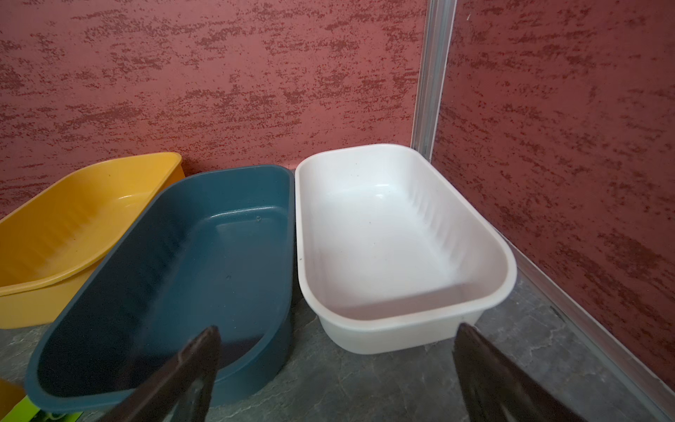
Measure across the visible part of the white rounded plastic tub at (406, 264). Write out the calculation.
True size ≈ 16.3 cm
Edge pixels: (297, 262), (491, 226)
Size in pixels = √((491 - 297)² + (262 - 226)²) = 197 px
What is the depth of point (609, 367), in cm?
17.4
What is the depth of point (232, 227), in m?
0.323
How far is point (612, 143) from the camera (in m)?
0.211
